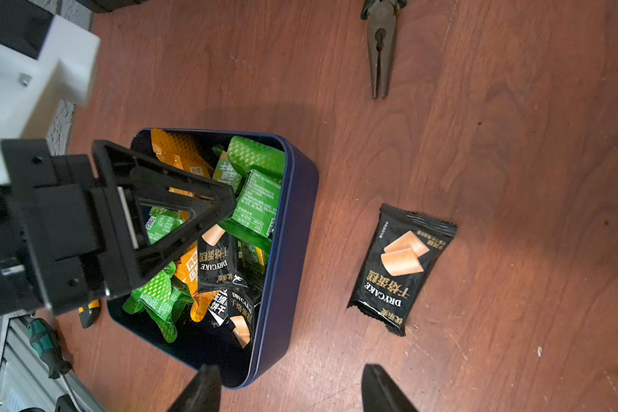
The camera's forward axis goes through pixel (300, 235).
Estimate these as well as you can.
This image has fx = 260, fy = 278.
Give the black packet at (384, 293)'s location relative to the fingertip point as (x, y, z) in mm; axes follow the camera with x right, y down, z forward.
(66, -9, 101)
